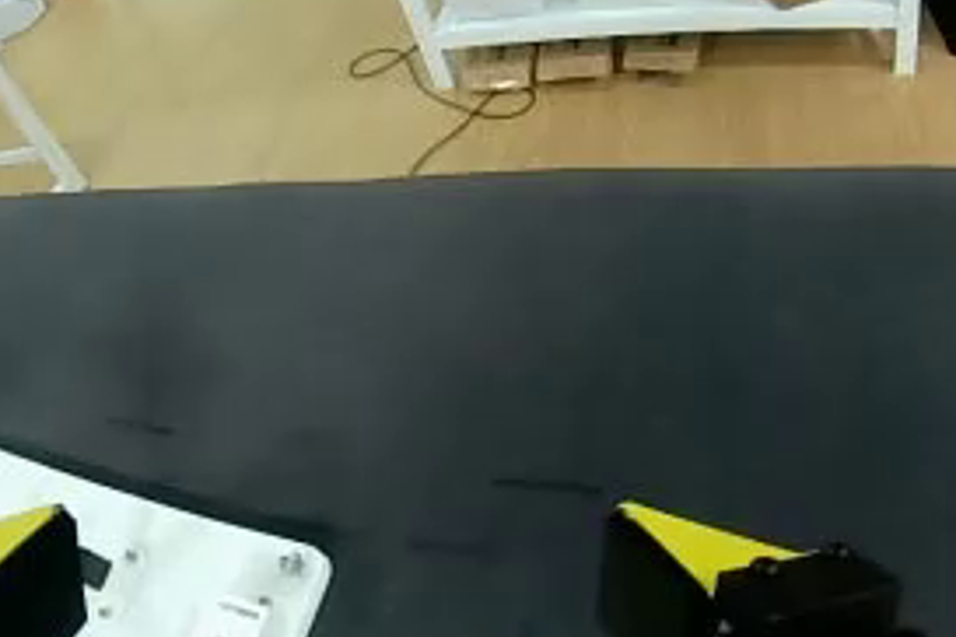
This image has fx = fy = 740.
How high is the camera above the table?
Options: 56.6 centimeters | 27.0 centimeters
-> 27.0 centimeters
